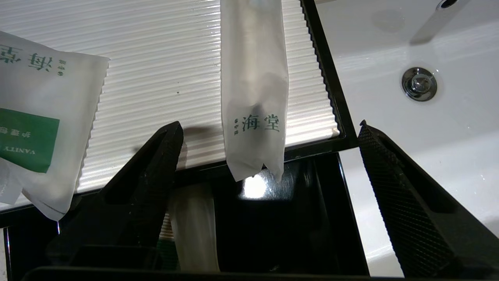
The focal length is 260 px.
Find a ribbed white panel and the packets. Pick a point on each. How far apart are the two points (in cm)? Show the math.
Ribbed white panel: pixel (156, 58), depth ≈ 15.2 cm
Packets: pixel (253, 90), depth ≈ 13.7 cm
Gap across the image ≈ 6.2 cm
Depth gap = 15.2 − 13.7 = 1.5 cm
Distance = √(gap across the image² + depth gap²) = √(6.2² + 1.5²) = 6.4 cm
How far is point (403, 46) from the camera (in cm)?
35.5
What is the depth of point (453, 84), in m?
0.372
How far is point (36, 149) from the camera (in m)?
0.113
